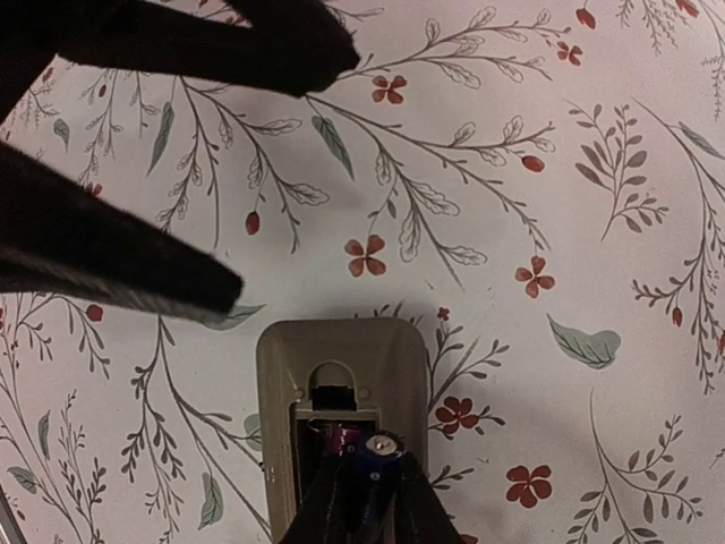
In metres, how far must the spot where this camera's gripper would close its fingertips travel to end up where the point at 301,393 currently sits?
0.027

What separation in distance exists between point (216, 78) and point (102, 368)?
0.434 ft

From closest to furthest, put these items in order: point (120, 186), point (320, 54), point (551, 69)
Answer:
point (320, 54)
point (551, 69)
point (120, 186)

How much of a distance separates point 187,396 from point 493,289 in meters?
0.112

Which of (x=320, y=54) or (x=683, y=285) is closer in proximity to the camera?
(x=320, y=54)

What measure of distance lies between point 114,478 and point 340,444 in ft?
0.377

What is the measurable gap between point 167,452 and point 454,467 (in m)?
0.106

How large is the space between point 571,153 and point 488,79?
40 millimetres

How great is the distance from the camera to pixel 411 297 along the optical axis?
0.391ft

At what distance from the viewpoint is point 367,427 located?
9.8cm

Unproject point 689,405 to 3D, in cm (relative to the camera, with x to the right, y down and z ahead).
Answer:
(11.6, 4.8, 9.8)

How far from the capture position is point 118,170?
0.479 feet

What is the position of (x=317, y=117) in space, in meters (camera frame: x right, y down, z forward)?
(-0.017, -0.056, 0.133)

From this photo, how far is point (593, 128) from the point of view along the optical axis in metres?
0.117

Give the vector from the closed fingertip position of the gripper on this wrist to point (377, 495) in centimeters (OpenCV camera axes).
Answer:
(0.2, -0.4, -2.0)

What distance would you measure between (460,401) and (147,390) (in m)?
0.115

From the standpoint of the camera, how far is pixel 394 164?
0.126 m

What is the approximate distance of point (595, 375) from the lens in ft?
0.349

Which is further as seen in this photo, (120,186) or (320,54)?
(120,186)

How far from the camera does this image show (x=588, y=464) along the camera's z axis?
10.2 cm

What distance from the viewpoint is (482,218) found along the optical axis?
119mm

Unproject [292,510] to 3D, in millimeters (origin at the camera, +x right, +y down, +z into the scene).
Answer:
(-20, 69, 94)

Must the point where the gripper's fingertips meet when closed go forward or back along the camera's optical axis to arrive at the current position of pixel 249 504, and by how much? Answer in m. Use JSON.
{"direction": "forward", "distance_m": 0.024}

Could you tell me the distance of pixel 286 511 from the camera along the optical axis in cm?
9.5

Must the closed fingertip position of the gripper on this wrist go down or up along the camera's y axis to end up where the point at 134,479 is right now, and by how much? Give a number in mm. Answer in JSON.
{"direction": "down", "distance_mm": 35}

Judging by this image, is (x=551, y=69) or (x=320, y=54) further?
(x=551, y=69)

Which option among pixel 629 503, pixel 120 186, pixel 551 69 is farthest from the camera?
pixel 120 186
